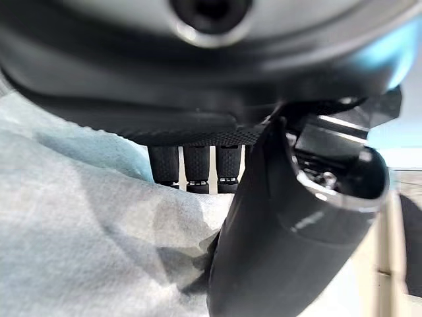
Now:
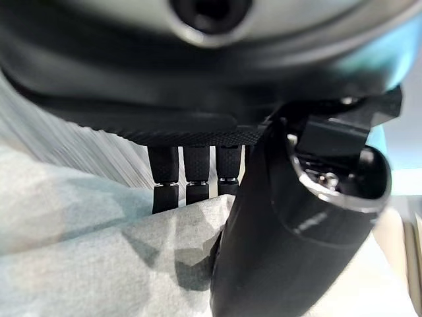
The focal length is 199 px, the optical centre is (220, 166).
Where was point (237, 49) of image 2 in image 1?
on the gripper
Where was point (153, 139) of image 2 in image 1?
on the gripper
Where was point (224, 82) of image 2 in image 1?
on the gripper
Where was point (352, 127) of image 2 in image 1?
moved
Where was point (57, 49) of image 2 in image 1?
on the gripper
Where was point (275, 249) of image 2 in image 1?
on the gripper
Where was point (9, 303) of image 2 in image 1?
out of view
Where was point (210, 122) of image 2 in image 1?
on the gripper
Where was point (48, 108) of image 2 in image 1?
on the gripper
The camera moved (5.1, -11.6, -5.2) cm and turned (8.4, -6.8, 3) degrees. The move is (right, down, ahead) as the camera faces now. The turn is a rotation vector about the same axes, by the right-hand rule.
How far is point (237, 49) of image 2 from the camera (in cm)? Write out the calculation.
In image 1: it moves with the camera, so can't triangulate
Estimated depth: about 4.8 cm
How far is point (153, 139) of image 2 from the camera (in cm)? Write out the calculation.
In image 1: it moves with the camera, so can't triangulate
Estimated depth: about 8.2 cm
